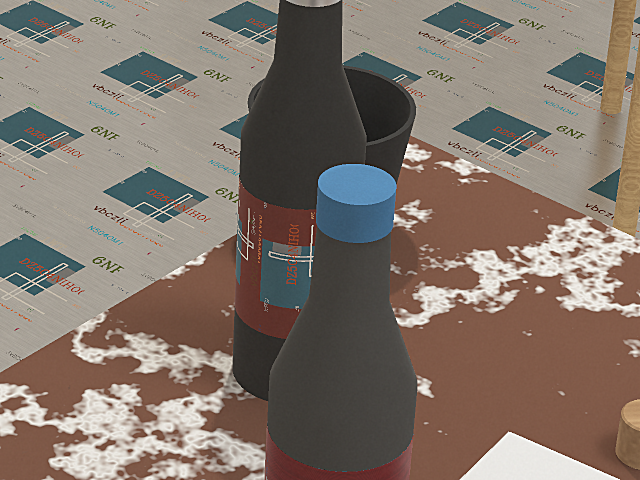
Question: What's the z-distance of the bottle at 345,347 from the camera?
Answer: Close to 34.6 inches.

Question: What distance is there between point 496,251 and the bottle at 345,347?
Answer: About 15.1 inches, straight-line.

Question: what is distance of point 337,319 to the camera
Answer: Maybe 34.5 inches.

Question: Estimate the camera's range to point 546,305.
Answer: I'd say 47.6 inches.

Question: Would point 503,450 be more than 72 inches from the camera in this shot? True or false?
Answer: false

Question: How far is point 330,153 from me, looking through this camera?
Answer: Somewhere near 41.3 inches.

Question: Work out whether point 73,287 or point 515,411 is the more distant one.
Answer: Probably point 73,287.

Question: If you stretched a string from point 73,287 straight to point 330,153, how long would it be?
Answer: 61.3 inches or so.

